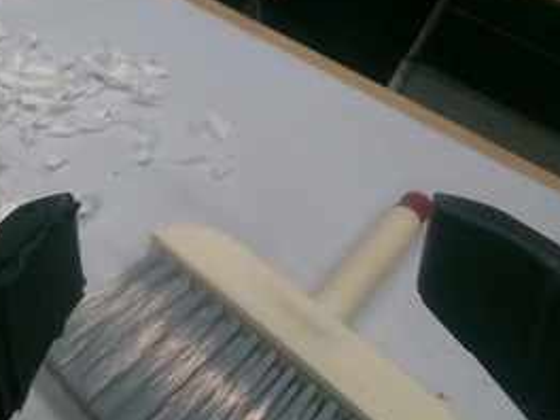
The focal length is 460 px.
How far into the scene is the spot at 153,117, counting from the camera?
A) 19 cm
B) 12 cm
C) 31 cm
C

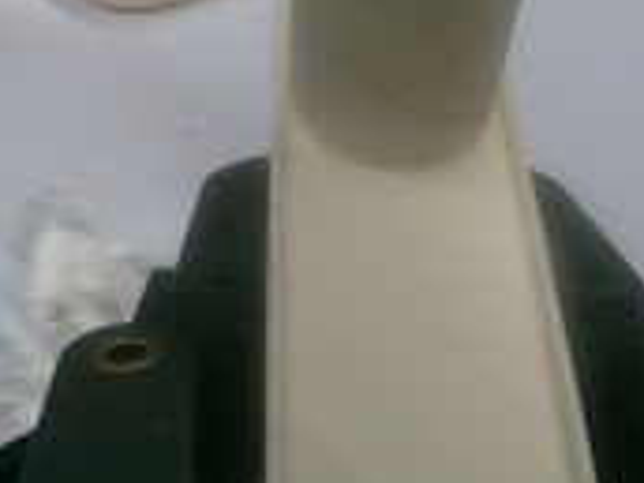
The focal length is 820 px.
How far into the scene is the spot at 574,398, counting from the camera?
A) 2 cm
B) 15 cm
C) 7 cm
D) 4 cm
C

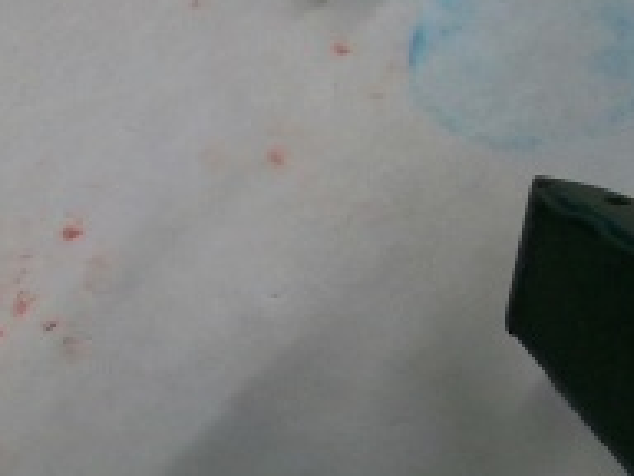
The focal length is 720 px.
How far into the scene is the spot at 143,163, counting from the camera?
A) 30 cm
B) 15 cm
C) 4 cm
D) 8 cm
B

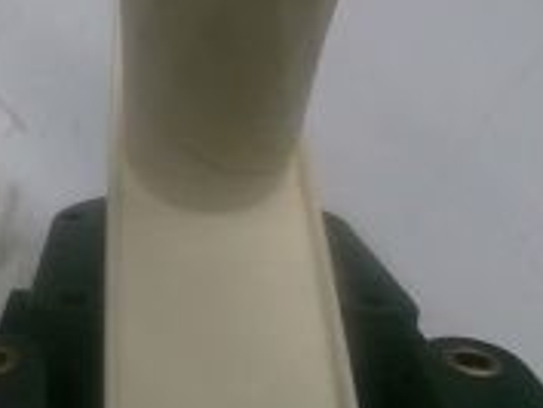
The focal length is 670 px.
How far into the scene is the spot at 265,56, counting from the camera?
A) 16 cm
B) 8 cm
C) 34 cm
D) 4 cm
B

